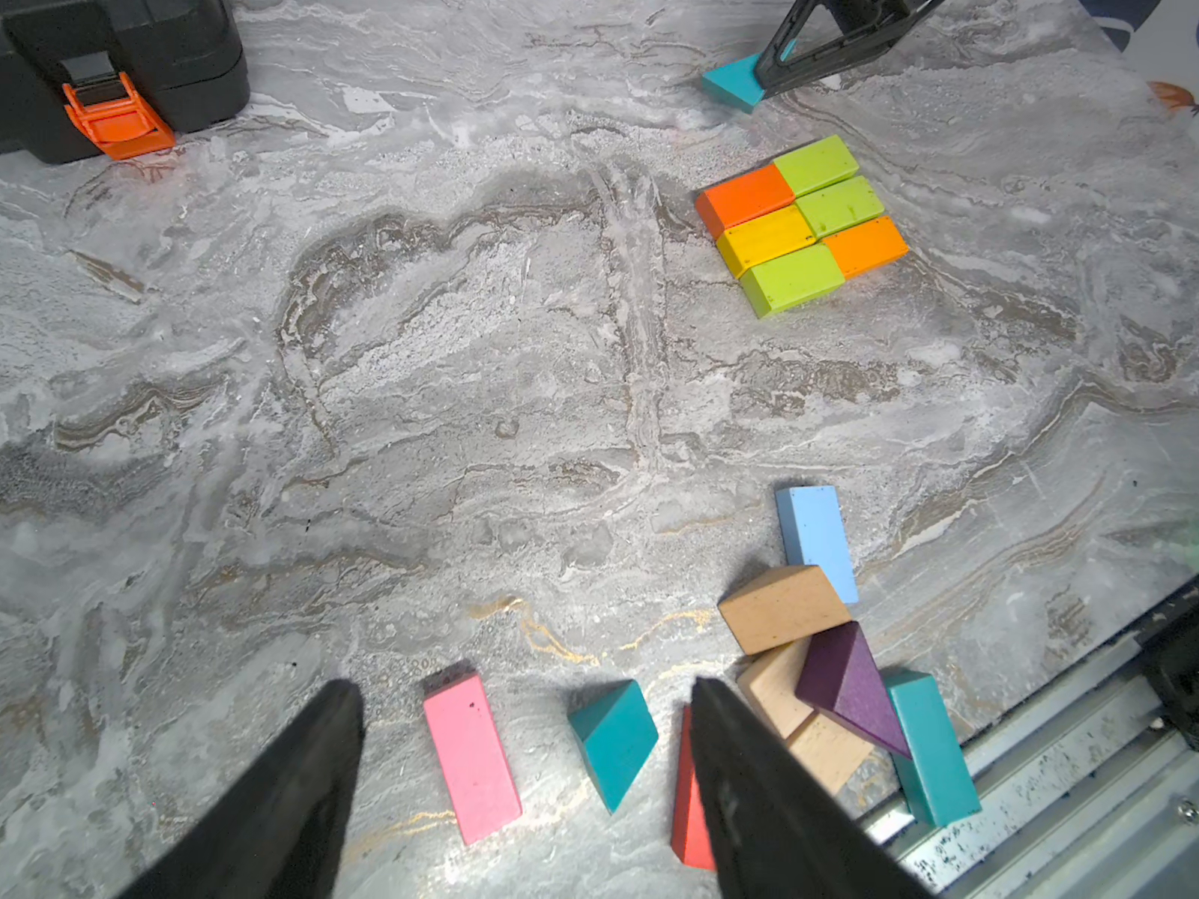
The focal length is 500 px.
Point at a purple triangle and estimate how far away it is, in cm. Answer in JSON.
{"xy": [841, 685], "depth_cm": 23.3}
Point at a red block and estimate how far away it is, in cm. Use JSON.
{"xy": [692, 853], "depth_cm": 23.7}
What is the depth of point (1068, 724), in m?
0.282
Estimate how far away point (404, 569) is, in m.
0.266
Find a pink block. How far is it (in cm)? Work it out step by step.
Pixel: (457, 709)
Edges: (441, 767), (502, 749)
Size in the image = sqrt((502 - 441)**2 + (767 - 749)**2) = 64 px
Real size ~ 2.9 cm
Distance = focal length * real size / size in the image = 500 * 2.9 / 64 = 22.7 cm
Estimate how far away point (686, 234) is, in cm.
34.1
